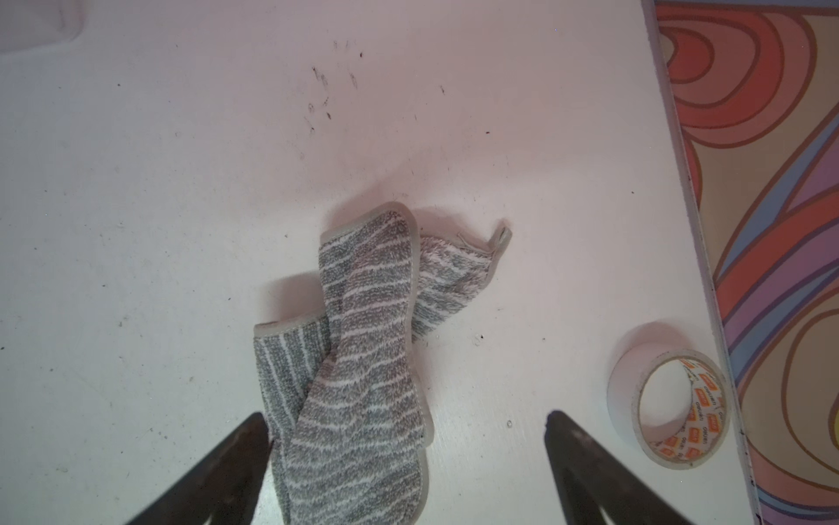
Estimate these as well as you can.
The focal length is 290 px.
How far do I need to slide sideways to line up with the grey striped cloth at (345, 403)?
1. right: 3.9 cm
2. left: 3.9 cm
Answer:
2
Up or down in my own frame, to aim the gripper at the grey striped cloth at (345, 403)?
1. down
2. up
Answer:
1
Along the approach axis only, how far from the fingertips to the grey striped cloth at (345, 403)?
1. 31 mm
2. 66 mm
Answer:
2
